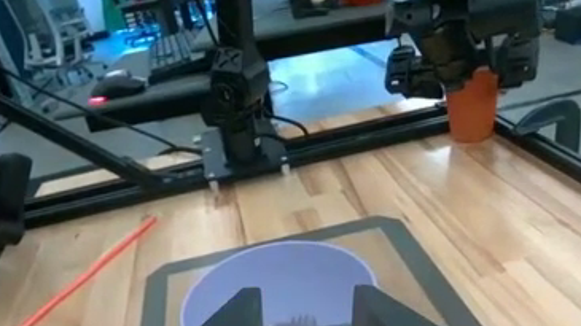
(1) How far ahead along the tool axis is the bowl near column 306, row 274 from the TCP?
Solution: roughly 307 mm
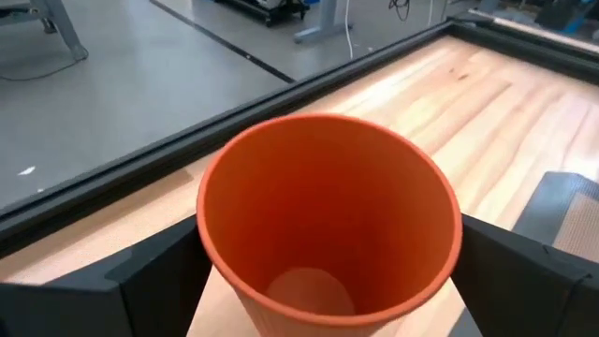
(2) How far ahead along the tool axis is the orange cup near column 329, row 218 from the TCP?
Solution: roughly 40 mm
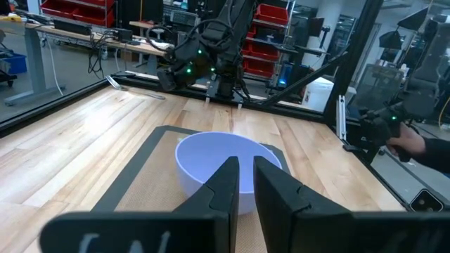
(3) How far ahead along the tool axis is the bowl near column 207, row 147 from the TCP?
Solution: roughly 242 mm
